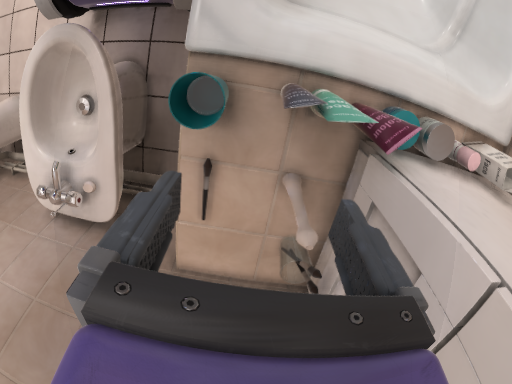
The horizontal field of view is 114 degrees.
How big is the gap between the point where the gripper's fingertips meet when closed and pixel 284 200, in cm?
37.2

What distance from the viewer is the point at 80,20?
0.70 meters

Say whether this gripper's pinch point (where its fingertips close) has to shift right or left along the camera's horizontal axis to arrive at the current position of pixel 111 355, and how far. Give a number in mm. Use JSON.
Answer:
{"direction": "left", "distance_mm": 31}

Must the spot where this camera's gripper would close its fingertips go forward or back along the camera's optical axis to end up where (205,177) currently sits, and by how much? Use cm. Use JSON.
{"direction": "forward", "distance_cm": 33.1}

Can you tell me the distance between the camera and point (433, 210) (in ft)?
0.73

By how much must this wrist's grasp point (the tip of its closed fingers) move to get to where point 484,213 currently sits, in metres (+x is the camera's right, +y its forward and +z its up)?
(0.299, 0.093, -0.020)

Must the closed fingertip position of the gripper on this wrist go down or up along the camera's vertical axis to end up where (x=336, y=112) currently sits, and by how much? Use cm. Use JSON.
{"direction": "up", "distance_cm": 10.5}

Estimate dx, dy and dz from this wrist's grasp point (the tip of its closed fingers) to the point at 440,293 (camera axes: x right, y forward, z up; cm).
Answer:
(16.6, 2.8, -8.4)

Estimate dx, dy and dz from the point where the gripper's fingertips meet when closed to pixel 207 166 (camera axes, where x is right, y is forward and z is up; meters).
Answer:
(-0.092, 0.317, 0.056)

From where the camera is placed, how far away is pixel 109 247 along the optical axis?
79mm

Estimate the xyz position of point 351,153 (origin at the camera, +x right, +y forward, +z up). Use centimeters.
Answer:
(18.5, 47.2, 7.4)

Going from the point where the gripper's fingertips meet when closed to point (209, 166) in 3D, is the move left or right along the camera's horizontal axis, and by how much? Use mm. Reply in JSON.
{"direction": "left", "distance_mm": 88}

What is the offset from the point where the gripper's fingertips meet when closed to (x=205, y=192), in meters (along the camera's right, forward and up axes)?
(-0.102, 0.348, 0.007)

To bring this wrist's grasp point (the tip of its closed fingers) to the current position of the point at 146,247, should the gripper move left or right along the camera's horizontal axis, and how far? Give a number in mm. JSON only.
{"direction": "left", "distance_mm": 43}

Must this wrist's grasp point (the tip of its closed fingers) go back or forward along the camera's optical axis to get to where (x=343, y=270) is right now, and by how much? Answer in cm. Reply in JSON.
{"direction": "back", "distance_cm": 2.8}

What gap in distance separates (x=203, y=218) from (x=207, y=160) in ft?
0.44

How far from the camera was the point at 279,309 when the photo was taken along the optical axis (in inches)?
2.37

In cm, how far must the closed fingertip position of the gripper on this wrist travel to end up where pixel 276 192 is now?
36.3
